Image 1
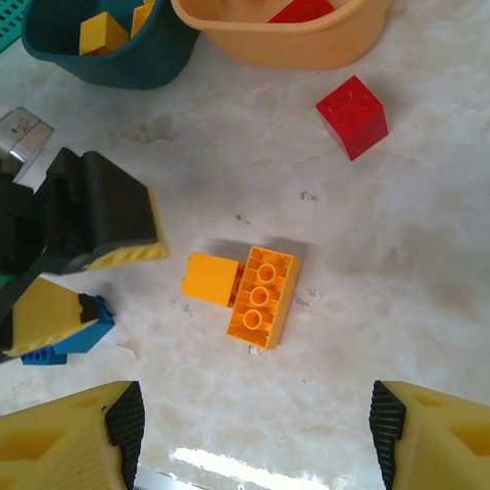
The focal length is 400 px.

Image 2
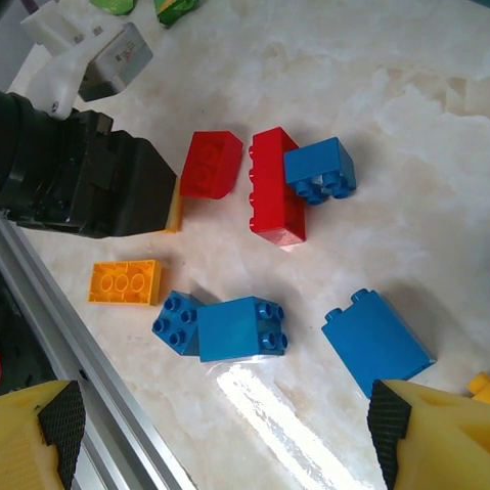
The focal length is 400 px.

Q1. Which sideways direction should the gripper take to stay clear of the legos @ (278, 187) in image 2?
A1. left

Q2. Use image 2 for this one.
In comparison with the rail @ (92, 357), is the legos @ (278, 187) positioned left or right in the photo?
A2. right

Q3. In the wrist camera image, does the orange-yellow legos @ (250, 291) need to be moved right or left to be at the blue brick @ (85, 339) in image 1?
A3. left

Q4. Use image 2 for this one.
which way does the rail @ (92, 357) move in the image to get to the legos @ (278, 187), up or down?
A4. up

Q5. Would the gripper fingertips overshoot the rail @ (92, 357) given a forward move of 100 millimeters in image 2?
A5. no

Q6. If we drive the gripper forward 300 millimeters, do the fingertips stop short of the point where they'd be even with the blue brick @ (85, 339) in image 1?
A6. no

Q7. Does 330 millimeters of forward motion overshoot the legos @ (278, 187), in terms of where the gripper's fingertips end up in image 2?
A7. yes

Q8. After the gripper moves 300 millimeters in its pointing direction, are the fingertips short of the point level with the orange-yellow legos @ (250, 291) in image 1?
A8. no

